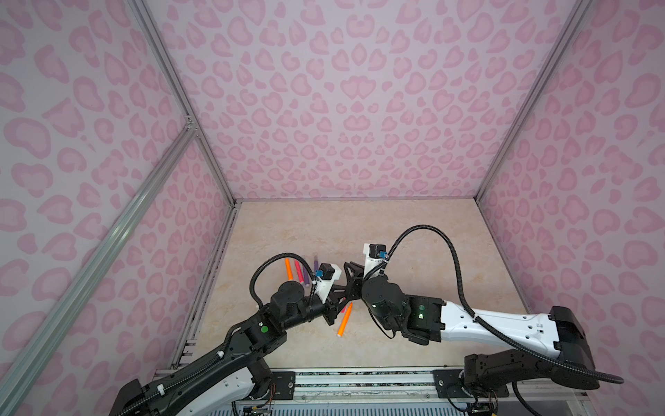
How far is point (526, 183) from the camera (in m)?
0.968
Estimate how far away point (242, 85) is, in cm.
87.3
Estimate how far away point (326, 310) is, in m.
0.632
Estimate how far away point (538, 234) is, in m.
0.917
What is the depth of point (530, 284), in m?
0.948
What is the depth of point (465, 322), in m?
0.474
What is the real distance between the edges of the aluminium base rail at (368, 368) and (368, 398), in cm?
7.5
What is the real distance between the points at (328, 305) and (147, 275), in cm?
55.7
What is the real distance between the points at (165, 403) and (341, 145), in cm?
92.0
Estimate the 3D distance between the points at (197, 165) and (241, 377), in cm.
78.0
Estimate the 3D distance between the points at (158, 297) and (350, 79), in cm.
93.1
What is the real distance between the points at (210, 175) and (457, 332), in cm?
106.9
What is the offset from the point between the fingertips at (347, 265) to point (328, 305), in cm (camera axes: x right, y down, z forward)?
-4.7, 8.1, -8.5
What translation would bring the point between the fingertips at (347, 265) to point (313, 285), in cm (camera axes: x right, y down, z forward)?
-8.0, 2.9, -10.4
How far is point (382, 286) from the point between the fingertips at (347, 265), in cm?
20.6
